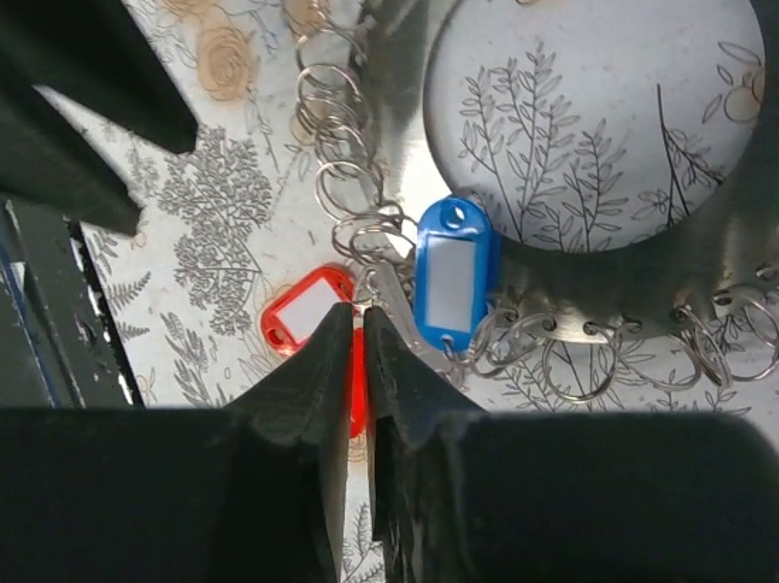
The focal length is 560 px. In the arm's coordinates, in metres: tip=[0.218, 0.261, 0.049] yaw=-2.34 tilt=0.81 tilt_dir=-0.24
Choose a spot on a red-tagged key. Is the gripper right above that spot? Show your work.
Red-tagged key: pixel (295, 312)
Where the gripper would land: (406, 289)
Error right in the picture ≈ -0.049 m
Error up in the picture ≈ -0.017 m
Picture right, in the arm's axes = (cos(yaw), sin(yaw)) = (cos(-2.34), sin(-2.34)) = (-0.696, -0.718)
Picture up, in the arm's axes = (-sin(yaw), cos(yaw)) = (0.718, -0.696)
Move = error right × picture right + error up × picture up = -0.049 × (-0.696, -0.718) + (-0.017) × (0.718, -0.696) = (0.022, 0.047) m
Target = tip + move = (0.218, 0.261) + (0.022, 0.047) = (0.240, 0.308) m
Distance to move = √(0.022² + 0.047²) = 0.052 m
Lined up (within 0.02 m)? 0.052 ≥ 0.02, so no
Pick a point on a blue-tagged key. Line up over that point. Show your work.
Blue-tagged key: pixel (457, 256)
Where the gripper would land: (406, 289)
Error right in the picture ≈ 0.017 m
Error up in the picture ≈ 0.012 m
Picture right, in the arm's axes = (cos(yaw), sin(yaw)) = (cos(-2.34), sin(-2.34)) = (-0.696, -0.718)
Picture up, in the arm's axes = (-sin(yaw), cos(yaw)) = (0.718, -0.696)
Move = error right × picture right + error up × picture up = 0.017 × (-0.696, -0.718) + 0.012 × (0.718, -0.696) = (-0.003, -0.021) m
Target = tip + move = (0.218, 0.261) + (-0.003, -0.021) = (0.215, 0.240) m
Distance to move = √((-0.003)² + (-0.021)²) = 0.021 m
Lined up to begin with (within 0.02 m)? 0.021 ≥ 0.02, so no
